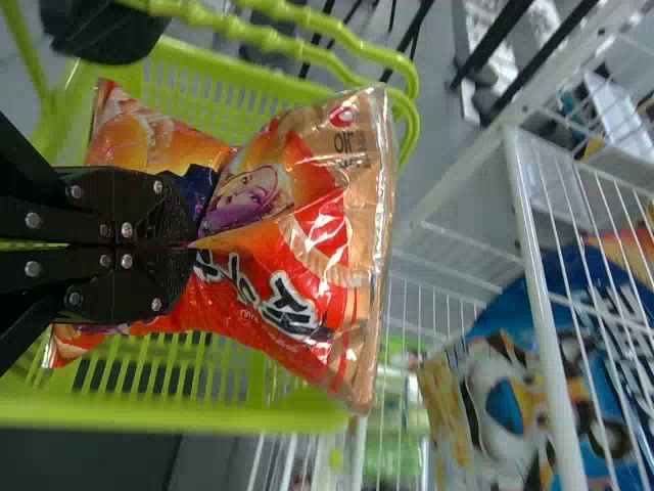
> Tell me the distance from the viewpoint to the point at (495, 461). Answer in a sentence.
In this image, the depth of the point at (495, 461) is roughly 39.4 centimetres.
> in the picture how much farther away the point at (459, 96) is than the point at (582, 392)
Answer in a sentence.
How much farther the point at (459, 96) is than the point at (582, 392) from the camera: 213.3 centimetres.
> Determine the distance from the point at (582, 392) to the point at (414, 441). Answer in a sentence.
The distance of the point at (582, 392) from the point at (414, 441) is about 42.3 centimetres.
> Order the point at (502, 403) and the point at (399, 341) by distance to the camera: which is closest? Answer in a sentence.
Between the point at (502, 403) and the point at (399, 341), the lens is nearest to the point at (502, 403).
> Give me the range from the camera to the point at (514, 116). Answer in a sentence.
The point at (514, 116) sits 36.9 centimetres from the camera.
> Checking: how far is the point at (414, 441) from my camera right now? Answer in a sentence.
The estimated depth of the point at (414, 441) from the camera is 71.1 centimetres.
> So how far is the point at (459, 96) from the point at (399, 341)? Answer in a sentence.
The distance of the point at (459, 96) from the point at (399, 341) is about 212.5 centimetres.
